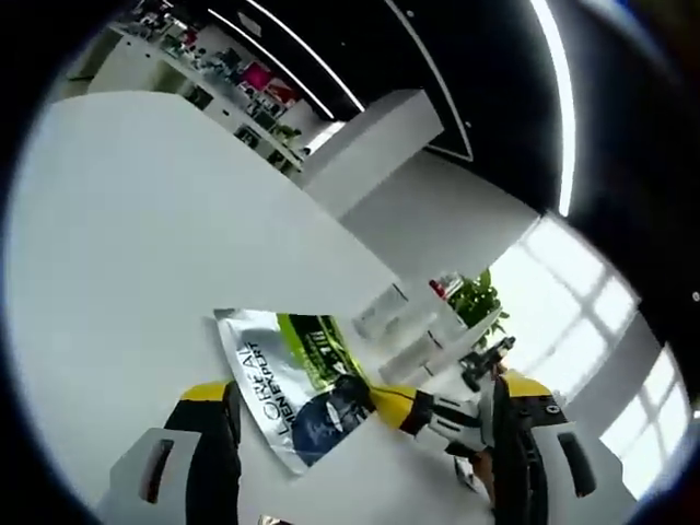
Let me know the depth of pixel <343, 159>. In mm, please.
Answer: 2378 mm
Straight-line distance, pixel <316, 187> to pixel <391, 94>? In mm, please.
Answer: 1681 mm
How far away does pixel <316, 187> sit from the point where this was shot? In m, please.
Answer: 2.468 m
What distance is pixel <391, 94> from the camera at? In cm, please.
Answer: 237.9 cm
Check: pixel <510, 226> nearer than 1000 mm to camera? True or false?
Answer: False
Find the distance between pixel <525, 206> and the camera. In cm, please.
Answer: 221.2 cm
